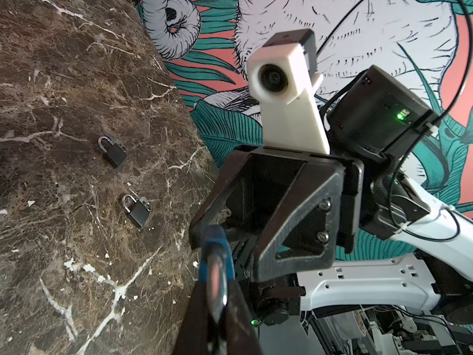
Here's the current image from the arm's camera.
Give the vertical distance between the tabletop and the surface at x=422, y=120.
371 mm.
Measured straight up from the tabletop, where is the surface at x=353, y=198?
304 mm.
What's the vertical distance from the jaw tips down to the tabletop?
256 mm.
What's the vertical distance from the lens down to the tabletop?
320 mm.
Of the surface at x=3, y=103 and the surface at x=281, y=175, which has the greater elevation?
The surface at x=281, y=175.
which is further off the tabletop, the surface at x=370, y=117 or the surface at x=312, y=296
The surface at x=370, y=117.
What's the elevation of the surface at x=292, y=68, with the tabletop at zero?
310 mm.
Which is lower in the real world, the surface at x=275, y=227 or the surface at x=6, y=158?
The surface at x=6, y=158.
